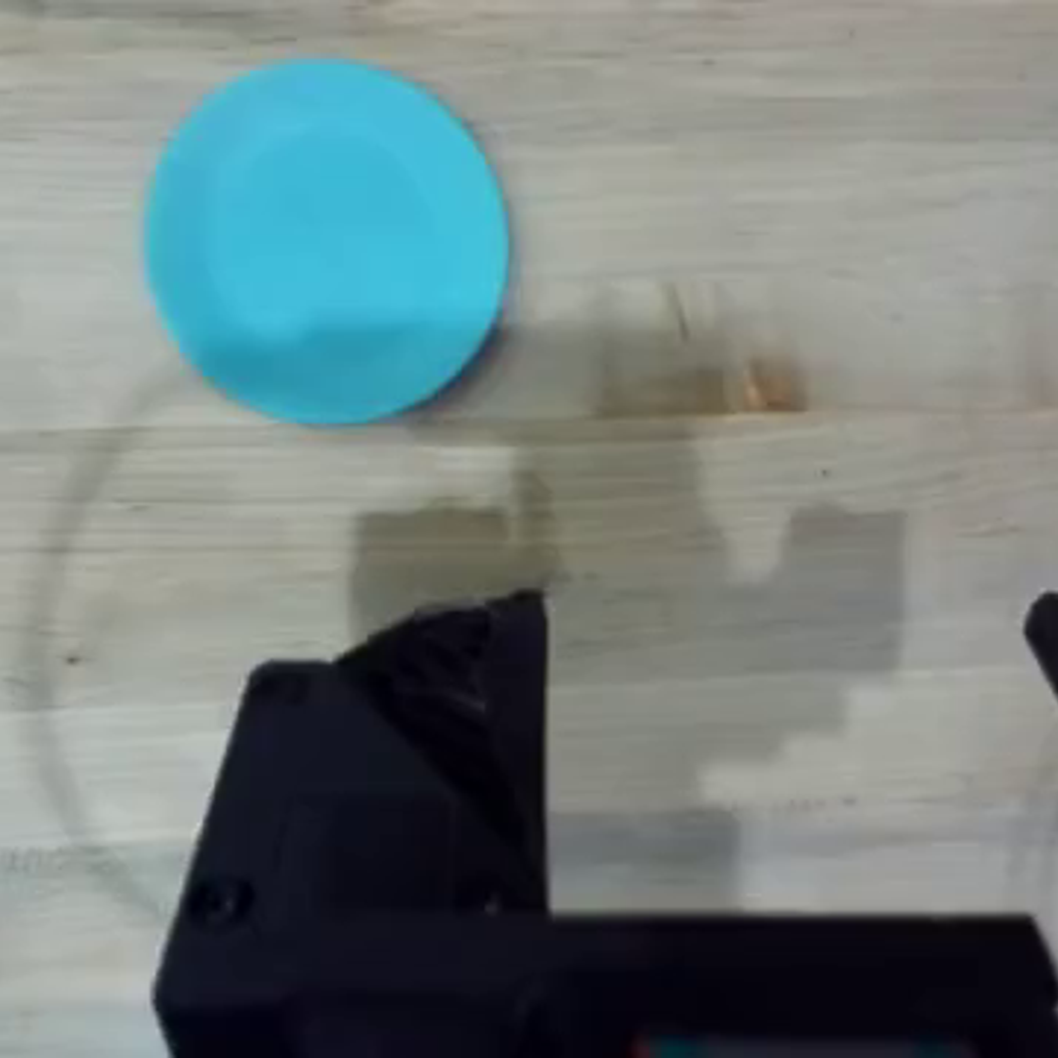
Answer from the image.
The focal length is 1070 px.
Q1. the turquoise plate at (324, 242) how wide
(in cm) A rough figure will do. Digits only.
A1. 12

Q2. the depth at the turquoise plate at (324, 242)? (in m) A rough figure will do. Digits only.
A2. 0.35

